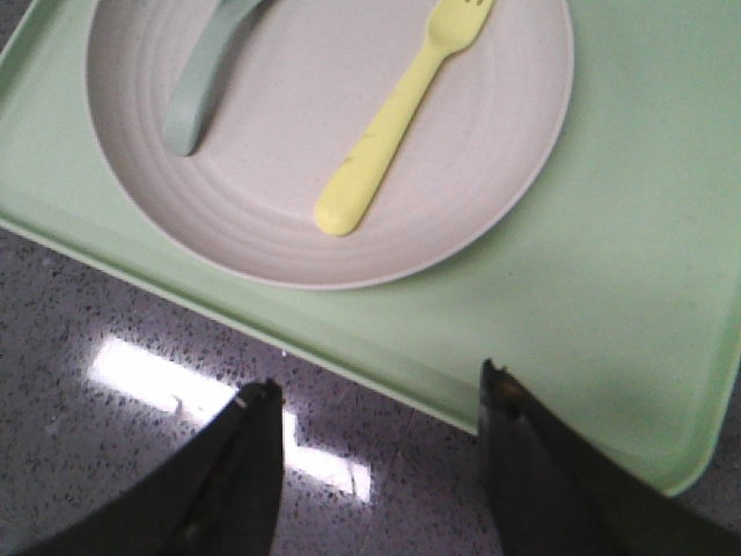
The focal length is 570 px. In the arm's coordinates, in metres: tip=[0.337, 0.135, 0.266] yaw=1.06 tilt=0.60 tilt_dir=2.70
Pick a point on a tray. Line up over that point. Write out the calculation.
Tray: at (600, 292)
Spot straight below the gripper: (396, 410)
Offset right in the picture ≈ 0.097 m
Offset up in the picture ≈ 0.051 m
Picture right, in the arm's axes = (cos(yaw), sin(yaw)) = (cos(1.06), sin(1.06)) = (0.489, 0.872)
Picture up, in the arm's axes = (-sin(yaw), cos(yaw)) = (-0.872, 0.489)
Move = offset right × picture right + offset up × picture up = 0.097 × (0.489, 0.872) + 0.051 × (-0.872, 0.489) = (0.003, 0.110) m
New position = tip + move = (0.337, 0.135) + (0.003, 0.110) = (0.340, 0.245) m
Length of the move = √(0.003² + 0.110²) = 0.110 m
Lined up already (within 0.02 m)? 0.110 ≥ 0.02, so no
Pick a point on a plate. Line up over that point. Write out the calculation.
Plate: at (313, 70)
Spot straight below the gripper: (396, 410)
Offset right in the picture ≈ -0.037 m
Offset up in the picture ≈ 0.170 m
Picture right, in the arm's axes = (cos(yaw), sin(yaw)) = (cos(1.06), sin(1.06)) = (0.489, 0.872)
Picture up, in the arm's axes = (-sin(yaw), cos(yaw)) = (-0.872, 0.489)
Move = offset right × picture right + offset up × picture up = -0.037 × (0.489, 0.872) + 0.170 × (-0.872, 0.489) = (-0.166, 0.051) m
New position = tip + move = (0.337, 0.135) + (-0.166, 0.051) = (0.171, 0.186) m
Length of the move = √((-0.166)² + 0.051²) = 0.174 m
Lined up already (within 0.02 m)? 0.174 ≥ 0.02, so no
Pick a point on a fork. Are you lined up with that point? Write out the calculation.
Fork: at (456, 20)
Spot straight below the gripper: (396, 410)
Offset right in the picture ≈ 0.037 m
Offset up in the picture ≈ 0.192 m
Picture right, in the arm's axes = (cos(yaw), sin(yaw)) = (cos(1.06), sin(1.06)) = (0.489, 0.872)
Picture up, in the arm's axes = (-sin(yaw), cos(yaw)) = (-0.872, 0.489)
Move = offset right × picture right + offset up × picture up = 0.037 × (0.489, 0.872) + 0.192 × (-0.872, 0.489) = (-0.149, 0.126) m
New position = tip + move = (0.337, 0.135) + (-0.149, 0.126) = (0.188, 0.261) m
Length of the move = √((-0.149)² + 0.126²) = 0.195 m
Lined up (within 0.02 m)? 0.195 ≥ 0.02, so no
